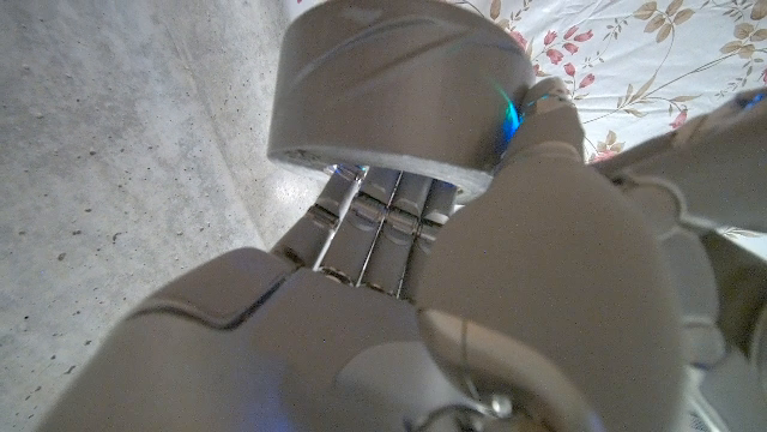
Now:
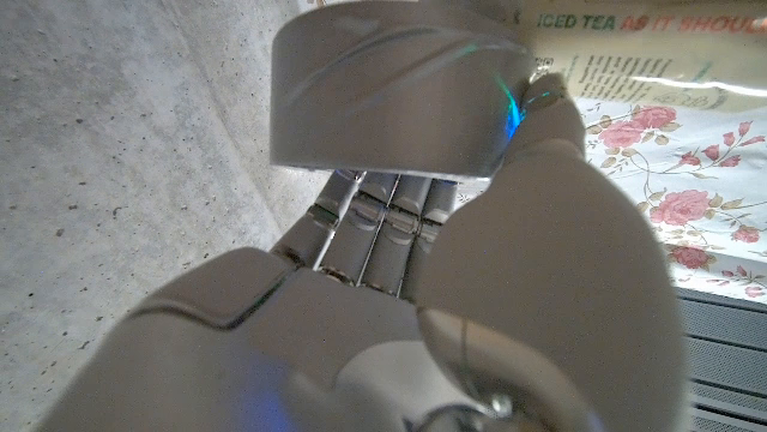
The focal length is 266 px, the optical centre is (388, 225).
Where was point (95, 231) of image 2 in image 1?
[94, 255]
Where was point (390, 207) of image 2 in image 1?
moved
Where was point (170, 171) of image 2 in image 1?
[170, 198]
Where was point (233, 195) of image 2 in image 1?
[226, 221]
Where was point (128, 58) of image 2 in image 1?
[142, 97]
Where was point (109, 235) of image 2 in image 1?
[107, 260]
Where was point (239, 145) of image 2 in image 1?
[235, 175]
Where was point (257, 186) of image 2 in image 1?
[249, 213]
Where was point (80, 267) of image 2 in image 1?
[76, 290]
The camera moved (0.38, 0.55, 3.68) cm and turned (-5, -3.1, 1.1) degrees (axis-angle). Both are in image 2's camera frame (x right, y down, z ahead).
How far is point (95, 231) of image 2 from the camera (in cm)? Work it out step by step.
Same point in image 1: (94, 255)
Lens distortion: small
Corrected for the turn = (94, 255) rotated by (5, 3.1, -1.1) degrees = (126, 236)
Disparity in x = 126 − 95 = 31 px
Pixels from centre = 126 − 388 = -262 px
Depth = (focal length × move right − pixels from centre × move ahead) / disparity = (266 × 0.38 − (-262) × 3.68) / 31 = (101.08 − (-964.16)) / 31 = 1065.24 / 31 = 34.4 cm
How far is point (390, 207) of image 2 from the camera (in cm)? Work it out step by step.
Same point in image 1: it moved, so can't triangulate
Depth ≈ 12.2 cm
